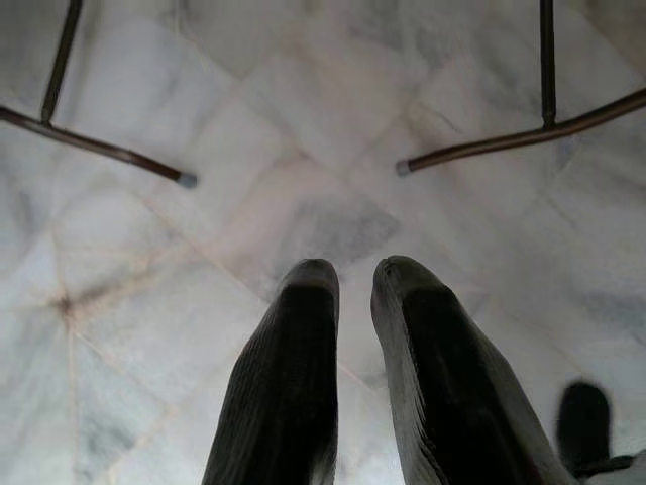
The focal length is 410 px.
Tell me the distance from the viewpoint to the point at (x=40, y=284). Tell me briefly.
From where the picture was taken, the point at (x=40, y=284) is about 73 cm away.
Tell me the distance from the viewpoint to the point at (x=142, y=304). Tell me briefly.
From where the picture was taken, the point at (x=142, y=304) is about 71 cm away.
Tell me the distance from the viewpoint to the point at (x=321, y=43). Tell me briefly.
From where the picture was taken, the point at (x=321, y=43) is about 84 cm away.
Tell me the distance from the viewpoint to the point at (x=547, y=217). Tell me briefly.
From where the picture was taken, the point at (x=547, y=217) is about 71 cm away.
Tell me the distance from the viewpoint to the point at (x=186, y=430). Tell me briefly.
From where the picture was taken, the point at (x=186, y=430) is about 66 cm away.
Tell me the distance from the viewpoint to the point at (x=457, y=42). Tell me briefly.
From where the picture was taken, the point at (x=457, y=42) is about 83 cm away.
